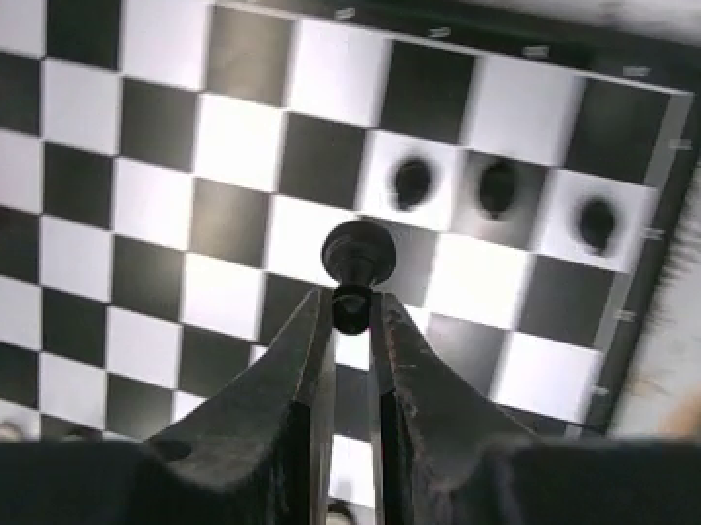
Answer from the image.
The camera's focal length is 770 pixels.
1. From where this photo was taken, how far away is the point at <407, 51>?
0.248 m
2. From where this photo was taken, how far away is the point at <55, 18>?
0.271 m
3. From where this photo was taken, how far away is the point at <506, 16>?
0.239 m
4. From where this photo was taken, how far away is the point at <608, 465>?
0.034 m
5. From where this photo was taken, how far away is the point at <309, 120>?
0.265 m
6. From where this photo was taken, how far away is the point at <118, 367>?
0.326 m
